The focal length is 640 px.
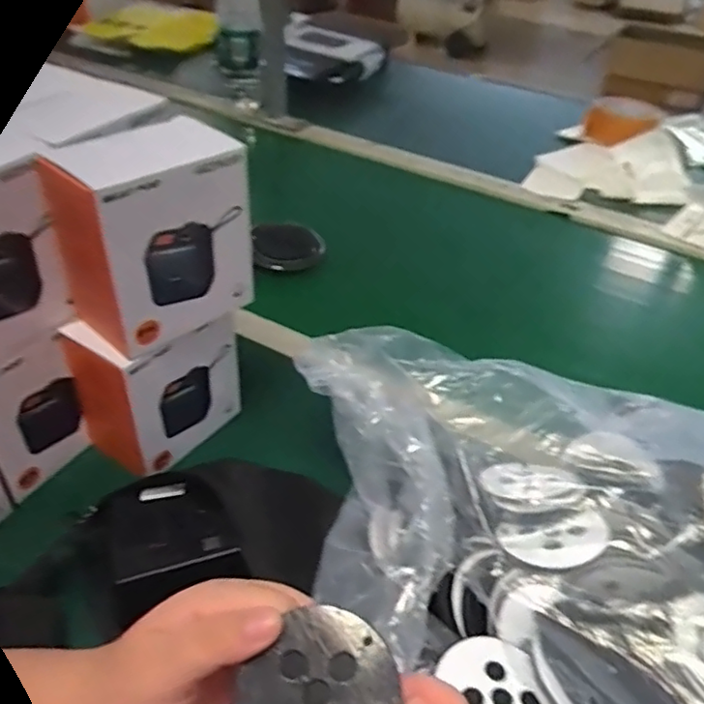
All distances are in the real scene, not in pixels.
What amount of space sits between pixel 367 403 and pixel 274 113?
78.9 centimetres

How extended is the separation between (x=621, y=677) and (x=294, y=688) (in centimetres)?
16.4

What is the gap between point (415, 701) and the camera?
0.788 feet

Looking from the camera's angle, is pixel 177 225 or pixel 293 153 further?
pixel 293 153

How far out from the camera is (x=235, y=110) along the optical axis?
1.05m

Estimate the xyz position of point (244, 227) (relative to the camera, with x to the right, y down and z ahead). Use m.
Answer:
(-0.069, -0.079, 0.405)

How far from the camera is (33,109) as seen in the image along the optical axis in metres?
0.39

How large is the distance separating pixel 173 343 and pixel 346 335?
11.5 cm

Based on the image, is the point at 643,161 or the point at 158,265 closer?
the point at 158,265

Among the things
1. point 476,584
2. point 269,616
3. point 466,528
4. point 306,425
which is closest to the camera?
point 269,616

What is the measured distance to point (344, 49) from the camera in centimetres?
129.6

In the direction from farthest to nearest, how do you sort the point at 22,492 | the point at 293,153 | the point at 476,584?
the point at 293,153, the point at 22,492, the point at 476,584

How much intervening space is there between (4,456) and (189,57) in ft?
3.09

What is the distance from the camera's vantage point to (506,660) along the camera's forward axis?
311 millimetres

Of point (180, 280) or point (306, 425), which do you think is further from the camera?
point (306, 425)

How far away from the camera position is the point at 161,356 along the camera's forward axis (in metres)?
0.40

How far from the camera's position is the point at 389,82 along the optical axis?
3.706ft

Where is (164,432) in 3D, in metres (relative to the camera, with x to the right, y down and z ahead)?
(-0.131, 0.057, 0.445)

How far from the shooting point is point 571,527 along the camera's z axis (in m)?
0.36

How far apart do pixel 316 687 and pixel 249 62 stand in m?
1.02

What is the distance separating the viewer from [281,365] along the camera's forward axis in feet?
1.71

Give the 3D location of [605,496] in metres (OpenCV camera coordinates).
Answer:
(0.143, 0.082, 0.358)

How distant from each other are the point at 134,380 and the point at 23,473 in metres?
0.11
